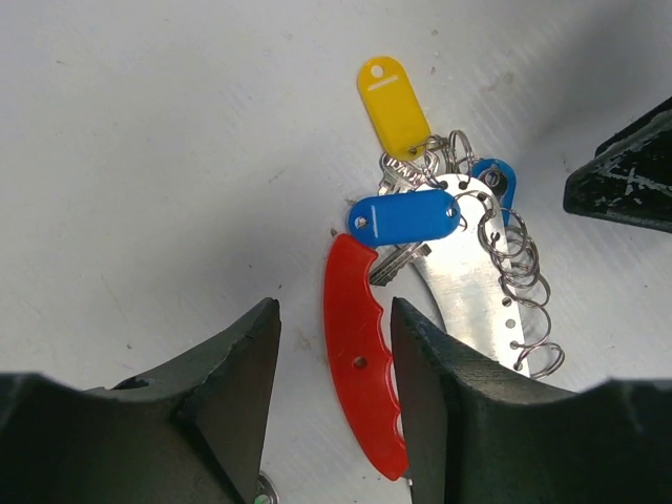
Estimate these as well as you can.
Is the yellow-capped key at pixel (389, 97) right of the gripper or left of it?
A) left B) right
Answer: B)
Looking at the gripper, is the blue key at pixel (423, 215) off to its left or its right?
A) left B) right
Answer: B)
What distance separates the blue key at pixel (423, 215) from the camera?
A) 8.6 centimetres B) 17.9 centimetres
Answer: B)
How far ahead of the fingertips is the yellow-capped key at pixel (389, 97), measured along the gripper's pointing direction?
A) 9.0 centimetres B) 14.0 centimetres
Answer: A)
